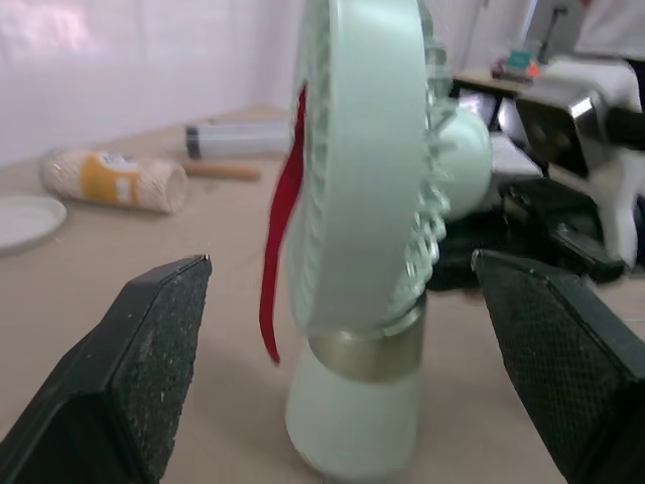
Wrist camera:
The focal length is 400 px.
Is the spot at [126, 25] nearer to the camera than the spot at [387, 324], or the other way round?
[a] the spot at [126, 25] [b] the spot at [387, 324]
b
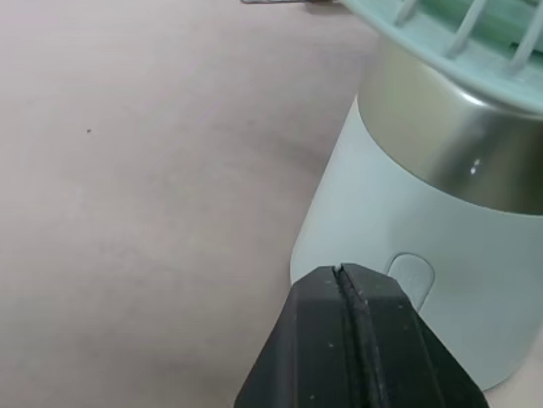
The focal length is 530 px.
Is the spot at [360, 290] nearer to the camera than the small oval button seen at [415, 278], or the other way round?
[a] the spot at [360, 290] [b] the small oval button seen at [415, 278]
a
